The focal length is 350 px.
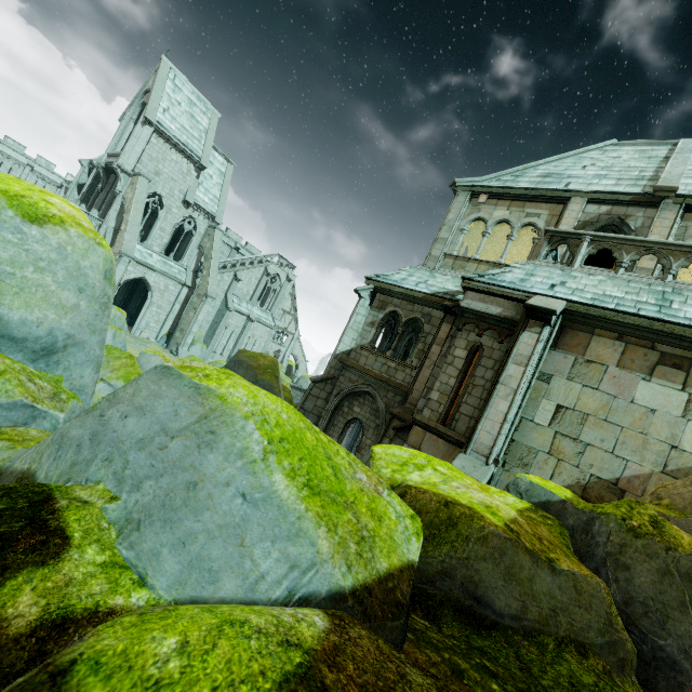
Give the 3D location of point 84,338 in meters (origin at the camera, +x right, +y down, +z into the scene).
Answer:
(-2.97, -0.08, 3.94)

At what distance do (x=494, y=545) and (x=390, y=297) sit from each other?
1198 centimetres

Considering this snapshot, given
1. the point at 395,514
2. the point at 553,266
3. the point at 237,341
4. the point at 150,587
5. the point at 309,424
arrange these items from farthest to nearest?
the point at 237,341 → the point at 553,266 → the point at 309,424 → the point at 395,514 → the point at 150,587

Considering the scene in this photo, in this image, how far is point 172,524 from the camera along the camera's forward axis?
1.70 m

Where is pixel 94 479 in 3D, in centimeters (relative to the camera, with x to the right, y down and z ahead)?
(-139, 74, 192)

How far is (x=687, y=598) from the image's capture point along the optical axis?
3.54 metres

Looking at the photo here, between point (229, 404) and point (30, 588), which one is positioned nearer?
point (30, 588)

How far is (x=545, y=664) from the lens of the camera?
91.7 inches

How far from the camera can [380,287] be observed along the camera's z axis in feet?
46.8

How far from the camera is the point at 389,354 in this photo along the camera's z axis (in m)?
13.5

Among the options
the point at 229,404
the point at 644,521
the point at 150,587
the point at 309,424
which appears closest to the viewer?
the point at 150,587

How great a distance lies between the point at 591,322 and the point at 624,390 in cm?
169

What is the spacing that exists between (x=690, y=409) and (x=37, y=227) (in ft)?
36.4

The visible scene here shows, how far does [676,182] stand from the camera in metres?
11.5

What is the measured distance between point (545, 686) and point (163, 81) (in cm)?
3688

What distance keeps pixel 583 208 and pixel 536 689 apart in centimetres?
1447

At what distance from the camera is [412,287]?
44.3 ft

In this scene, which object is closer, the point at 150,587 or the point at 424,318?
the point at 150,587

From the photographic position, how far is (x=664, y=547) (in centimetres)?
384

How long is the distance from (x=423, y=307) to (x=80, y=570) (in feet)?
41.9

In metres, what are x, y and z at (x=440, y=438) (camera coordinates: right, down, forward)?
(2.59, 2.53, 9.47)

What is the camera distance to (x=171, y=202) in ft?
95.6

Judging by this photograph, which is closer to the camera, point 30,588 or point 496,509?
point 30,588
